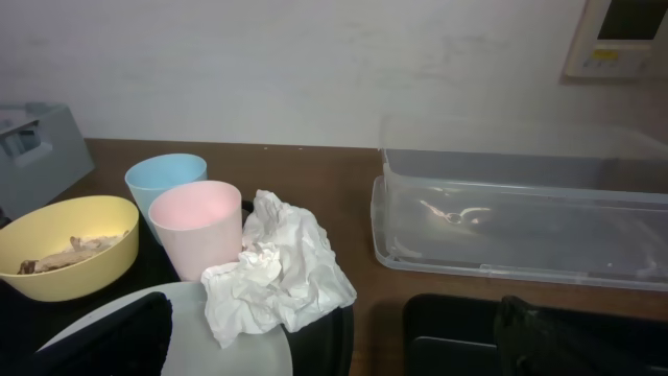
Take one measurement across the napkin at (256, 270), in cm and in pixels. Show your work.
True size ≈ 10.9 cm
Endpoints: (207, 296), (326, 236)
Size in pixels = √((326 - 207)² + (296 - 236)²) = 133 px
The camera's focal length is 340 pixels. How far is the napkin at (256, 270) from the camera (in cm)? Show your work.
Depth = focal length × true size / size in pixels = 340 × 10.9 / 133 = 27.9 cm
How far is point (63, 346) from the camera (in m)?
0.063
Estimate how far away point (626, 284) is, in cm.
32.8
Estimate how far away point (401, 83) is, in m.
0.565
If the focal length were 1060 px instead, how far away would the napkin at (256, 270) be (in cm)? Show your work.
Depth = focal length × true size / size in pixels = 1060 × 10.9 / 133 = 86.9 cm
